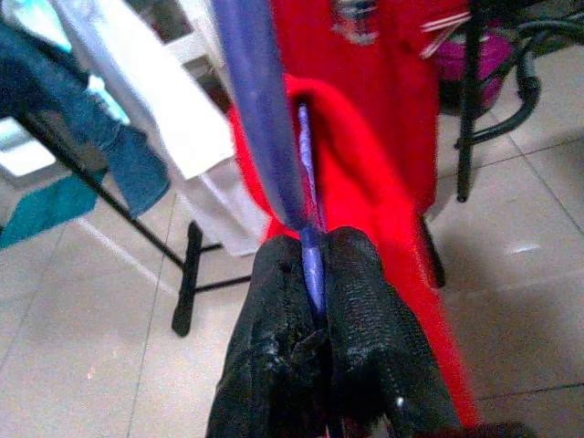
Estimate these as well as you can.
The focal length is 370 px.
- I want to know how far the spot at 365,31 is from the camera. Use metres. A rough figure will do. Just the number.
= 0.51
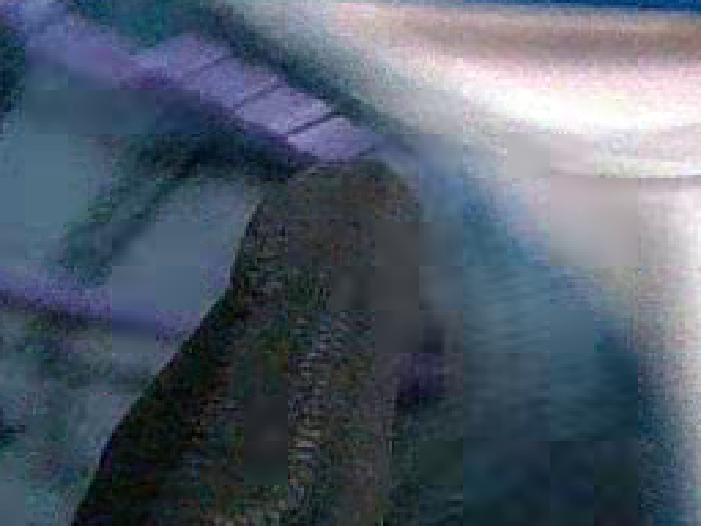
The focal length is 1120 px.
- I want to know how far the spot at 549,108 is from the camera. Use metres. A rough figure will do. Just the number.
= 0.24
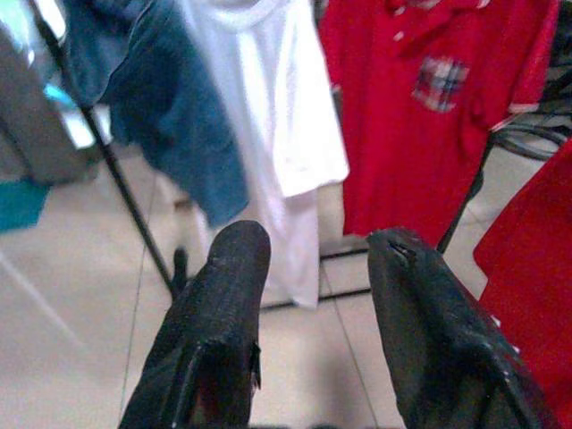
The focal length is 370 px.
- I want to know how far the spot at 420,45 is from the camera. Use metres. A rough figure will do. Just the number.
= 0.61
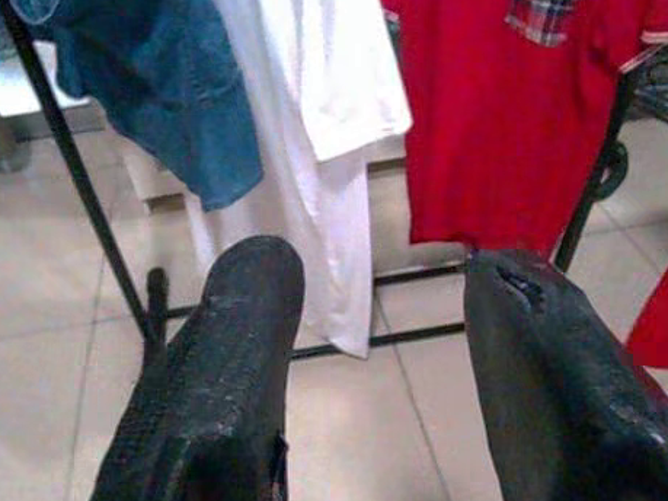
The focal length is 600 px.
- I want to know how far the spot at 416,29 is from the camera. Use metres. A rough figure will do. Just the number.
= 0.78
